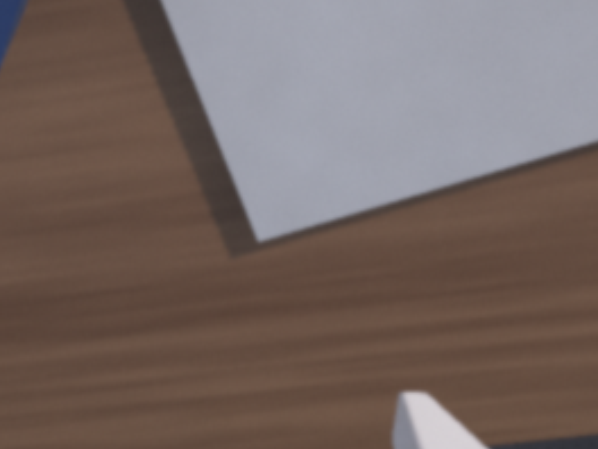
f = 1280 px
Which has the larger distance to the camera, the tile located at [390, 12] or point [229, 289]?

point [229, 289]

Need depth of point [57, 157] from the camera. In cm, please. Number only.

27.0

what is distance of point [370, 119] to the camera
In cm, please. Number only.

25.8

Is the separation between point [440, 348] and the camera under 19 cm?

No.

